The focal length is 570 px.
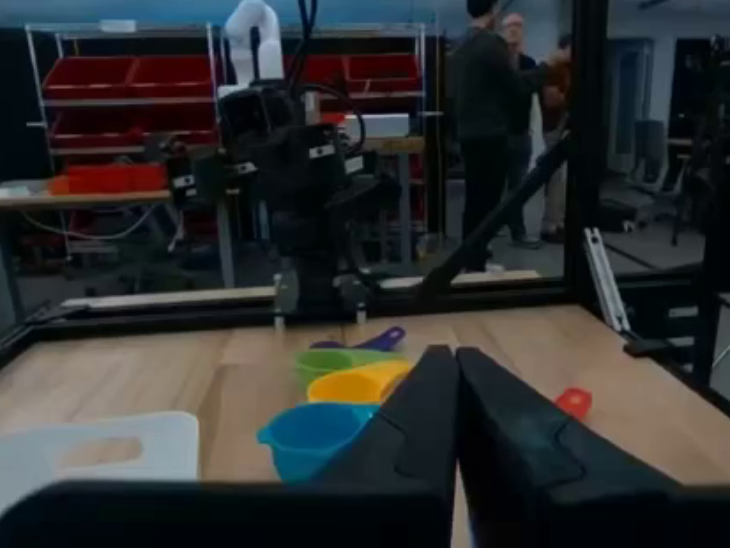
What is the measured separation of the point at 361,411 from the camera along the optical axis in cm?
43.9

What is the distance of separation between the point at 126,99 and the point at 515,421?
408.1 cm

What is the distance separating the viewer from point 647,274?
0.80 metres

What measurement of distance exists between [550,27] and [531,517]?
4807 millimetres

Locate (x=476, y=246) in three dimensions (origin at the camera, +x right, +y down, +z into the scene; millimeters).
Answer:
(148, -36, 747)

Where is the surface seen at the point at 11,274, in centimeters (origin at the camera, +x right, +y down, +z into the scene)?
(-193.2, 0.6, 329.1)

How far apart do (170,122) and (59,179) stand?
0.94m

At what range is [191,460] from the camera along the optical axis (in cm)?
34.6

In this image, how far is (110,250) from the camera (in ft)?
12.00

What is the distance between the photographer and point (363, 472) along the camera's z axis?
0.06m

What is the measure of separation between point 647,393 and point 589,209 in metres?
0.30

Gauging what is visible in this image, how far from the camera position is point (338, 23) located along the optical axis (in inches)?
166.20

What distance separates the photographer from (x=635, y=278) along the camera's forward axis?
2.584ft

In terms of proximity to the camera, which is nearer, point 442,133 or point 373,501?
point 373,501

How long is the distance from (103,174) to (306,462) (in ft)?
9.73

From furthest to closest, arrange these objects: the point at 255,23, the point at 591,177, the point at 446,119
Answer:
the point at 446,119
the point at 255,23
the point at 591,177

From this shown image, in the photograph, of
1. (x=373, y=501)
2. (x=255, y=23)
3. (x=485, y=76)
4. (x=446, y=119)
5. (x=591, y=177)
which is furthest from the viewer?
(x=446, y=119)

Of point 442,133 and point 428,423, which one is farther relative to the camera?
point 442,133

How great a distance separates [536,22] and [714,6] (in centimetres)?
144.4

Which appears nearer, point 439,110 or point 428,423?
point 428,423

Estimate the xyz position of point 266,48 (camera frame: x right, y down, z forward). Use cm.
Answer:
(-39.9, -91.9, 237.9)

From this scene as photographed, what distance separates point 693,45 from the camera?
4304 mm

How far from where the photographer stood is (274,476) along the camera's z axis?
0.43 m
